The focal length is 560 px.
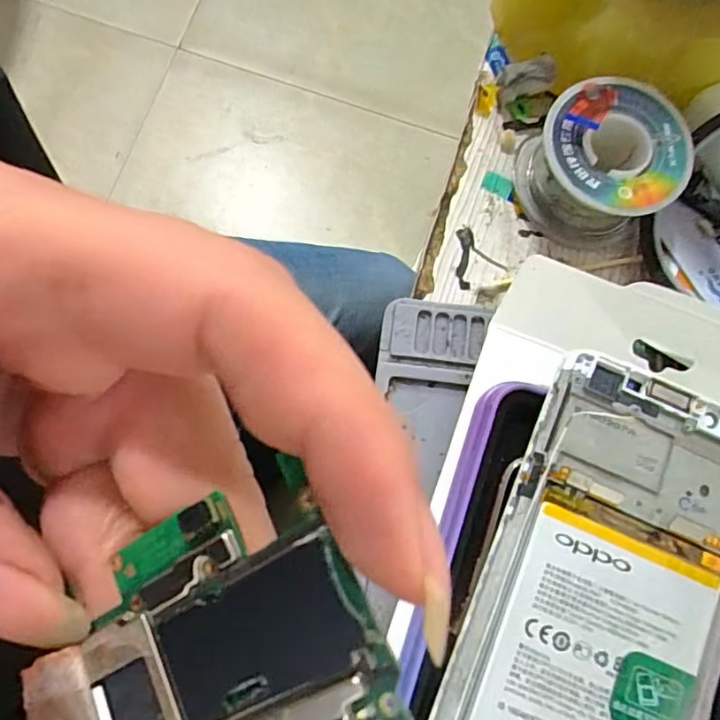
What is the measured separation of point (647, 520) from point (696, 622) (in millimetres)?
30

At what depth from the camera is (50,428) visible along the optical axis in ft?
0.33

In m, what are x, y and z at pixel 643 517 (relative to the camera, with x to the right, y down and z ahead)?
(0.086, 0.048, 0.170)

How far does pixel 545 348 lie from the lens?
20.0 cm

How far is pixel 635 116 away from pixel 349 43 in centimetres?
116.3

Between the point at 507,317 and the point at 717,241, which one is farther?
the point at 717,241

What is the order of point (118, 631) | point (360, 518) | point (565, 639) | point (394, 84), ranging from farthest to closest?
point (394, 84) > point (565, 639) > point (118, 631) > point (360, 518)

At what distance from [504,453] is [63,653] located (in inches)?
5.12

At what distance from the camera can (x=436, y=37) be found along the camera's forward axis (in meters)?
1.20

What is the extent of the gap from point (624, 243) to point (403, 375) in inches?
4.27

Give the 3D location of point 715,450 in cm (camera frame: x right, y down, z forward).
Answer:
(11.2, 2.9, 17.7)

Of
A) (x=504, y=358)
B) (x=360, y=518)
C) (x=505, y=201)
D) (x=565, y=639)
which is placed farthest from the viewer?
(x=505, y=201)

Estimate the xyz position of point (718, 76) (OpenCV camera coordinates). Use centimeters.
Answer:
(14.3, -11.3, 22.3)

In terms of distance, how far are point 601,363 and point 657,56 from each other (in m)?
0.13

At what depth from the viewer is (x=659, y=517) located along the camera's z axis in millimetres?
170

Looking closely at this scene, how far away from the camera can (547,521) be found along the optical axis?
164 mm

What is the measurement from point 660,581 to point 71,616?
15.5 centimetres

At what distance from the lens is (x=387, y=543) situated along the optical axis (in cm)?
6.9

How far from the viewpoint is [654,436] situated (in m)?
0.18

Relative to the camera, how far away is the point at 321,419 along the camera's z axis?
72 mm

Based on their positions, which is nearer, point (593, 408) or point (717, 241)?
point (593, 408)

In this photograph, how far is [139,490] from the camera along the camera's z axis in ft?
0.31

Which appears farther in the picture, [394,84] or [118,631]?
[394,84]
